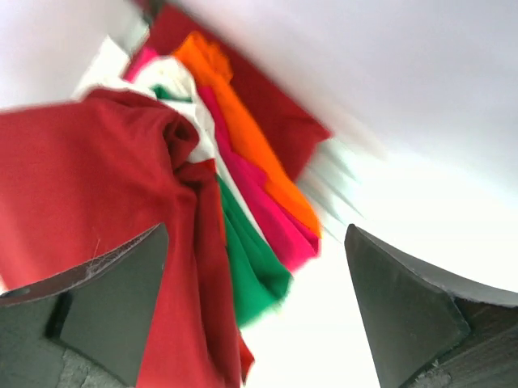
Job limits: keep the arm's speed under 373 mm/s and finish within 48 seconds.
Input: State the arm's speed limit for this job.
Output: Under 373 mm/s
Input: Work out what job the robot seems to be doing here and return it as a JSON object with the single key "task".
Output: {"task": "handling or sorting a pile of colourful cloth items"}
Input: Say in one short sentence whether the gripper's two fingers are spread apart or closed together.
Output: The two fingers are spread apart.
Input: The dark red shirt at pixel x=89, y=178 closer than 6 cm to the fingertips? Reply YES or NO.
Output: NO
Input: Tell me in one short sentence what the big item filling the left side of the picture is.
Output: It is a dark red piece of fabric.
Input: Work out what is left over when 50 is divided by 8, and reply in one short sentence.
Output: The remainder is 2.
